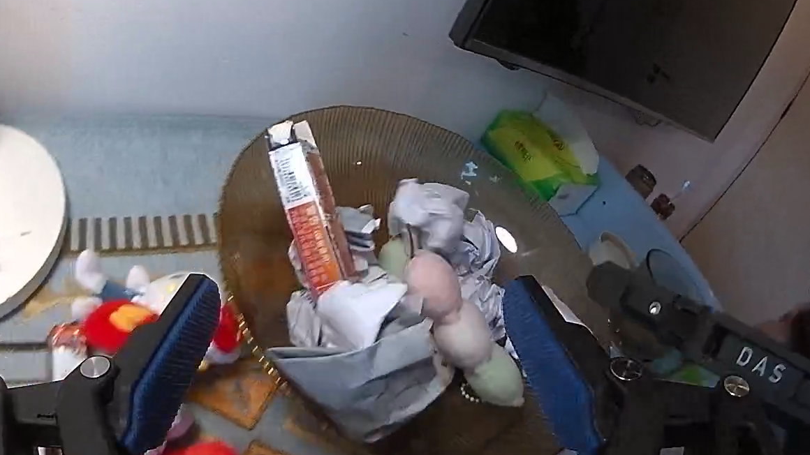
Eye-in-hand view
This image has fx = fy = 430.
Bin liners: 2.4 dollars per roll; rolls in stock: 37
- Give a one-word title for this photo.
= Clutter
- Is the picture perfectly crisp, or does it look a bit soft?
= It looks a bit soft, with fine details smudged.
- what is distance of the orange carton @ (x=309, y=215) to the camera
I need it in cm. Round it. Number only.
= 22
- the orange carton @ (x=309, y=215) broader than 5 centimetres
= no
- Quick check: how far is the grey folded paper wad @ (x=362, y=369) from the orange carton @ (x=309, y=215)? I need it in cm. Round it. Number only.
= 8
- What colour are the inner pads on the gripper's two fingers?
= The pads on the gripper's fingers are blue.
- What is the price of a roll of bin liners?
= A roll of bin liners costs 2.4 dollars.
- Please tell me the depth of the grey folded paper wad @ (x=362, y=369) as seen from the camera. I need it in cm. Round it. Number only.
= 16
